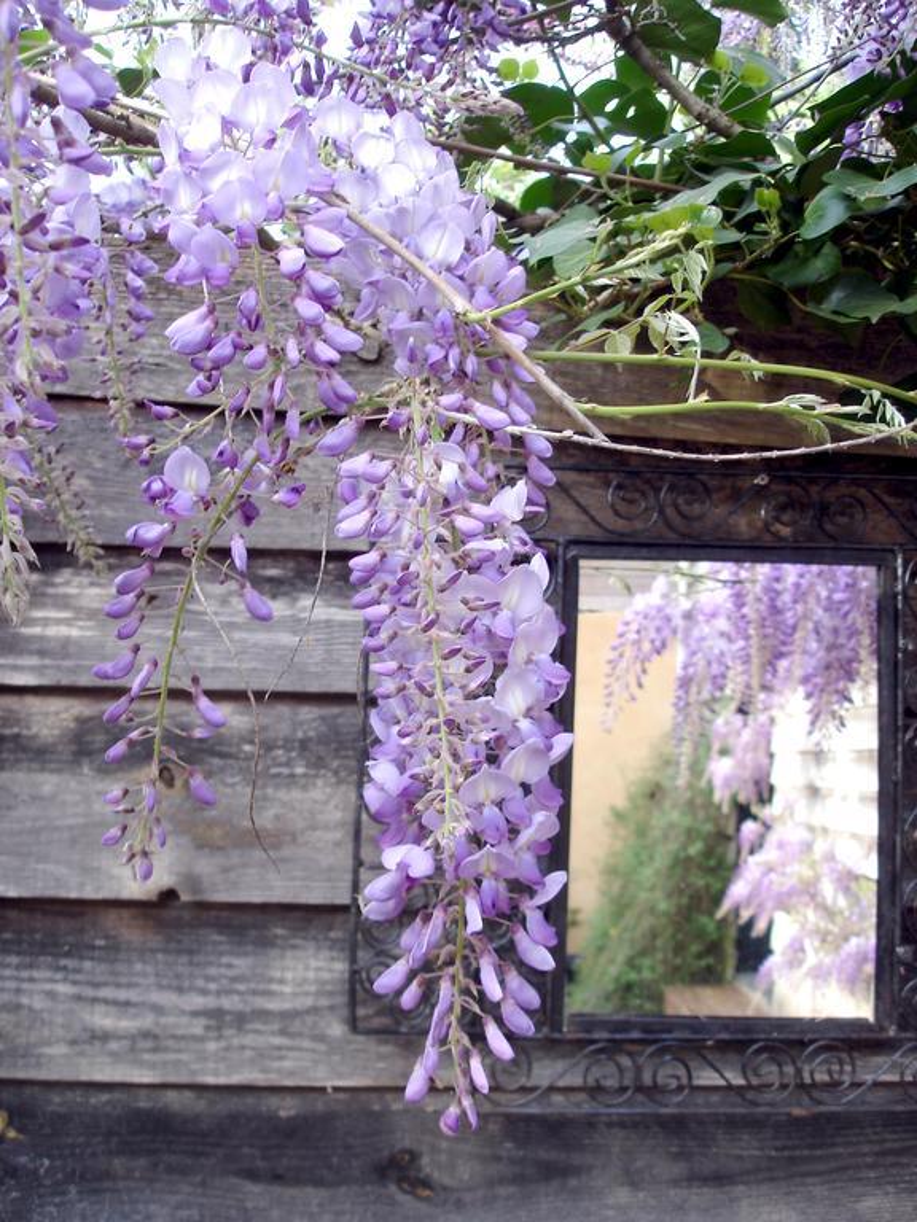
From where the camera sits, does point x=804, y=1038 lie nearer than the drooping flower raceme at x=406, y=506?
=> no
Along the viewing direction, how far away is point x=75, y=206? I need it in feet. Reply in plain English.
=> Looks like 3.4 ft.
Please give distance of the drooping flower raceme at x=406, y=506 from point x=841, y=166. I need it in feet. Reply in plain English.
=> The distance is about 1.5 ft.
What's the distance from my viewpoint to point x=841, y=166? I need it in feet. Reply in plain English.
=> I'd estimate 4.4 ft.
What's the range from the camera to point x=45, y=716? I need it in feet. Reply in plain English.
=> It's 4.9 ft away.
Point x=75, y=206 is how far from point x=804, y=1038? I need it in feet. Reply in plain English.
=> roughly 2.9 ft
